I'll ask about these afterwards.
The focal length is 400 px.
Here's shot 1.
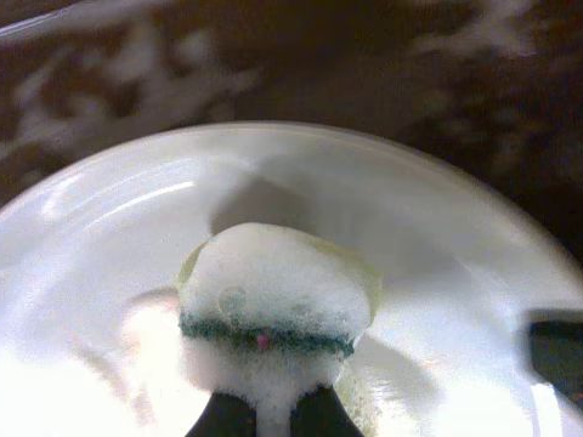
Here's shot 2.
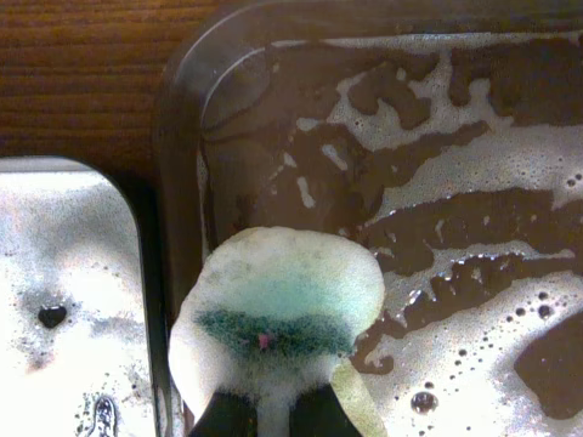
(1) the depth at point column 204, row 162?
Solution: It's about 152 millimeters away.
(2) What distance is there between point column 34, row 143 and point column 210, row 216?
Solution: Looks like 77 millimeters.
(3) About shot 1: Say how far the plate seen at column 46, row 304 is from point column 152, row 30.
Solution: It's about 81 millimeters.
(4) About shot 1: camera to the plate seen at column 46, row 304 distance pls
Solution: Maybe 107 millimeters.
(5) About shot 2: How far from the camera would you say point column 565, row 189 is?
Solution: Depth: 152 millimeters.
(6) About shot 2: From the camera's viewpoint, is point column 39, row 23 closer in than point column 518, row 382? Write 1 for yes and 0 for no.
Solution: 1
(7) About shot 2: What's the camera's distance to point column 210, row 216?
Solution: The depth is 157 millimeters.
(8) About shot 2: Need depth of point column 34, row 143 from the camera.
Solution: Close to 154 millimeters.
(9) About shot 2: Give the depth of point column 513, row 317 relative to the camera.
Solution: Its depth is about 162 millimeters.
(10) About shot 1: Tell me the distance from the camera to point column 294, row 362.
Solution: Its depth is about 77 millimeters.
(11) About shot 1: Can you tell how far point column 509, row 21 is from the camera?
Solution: The depth is 103 millimeters.
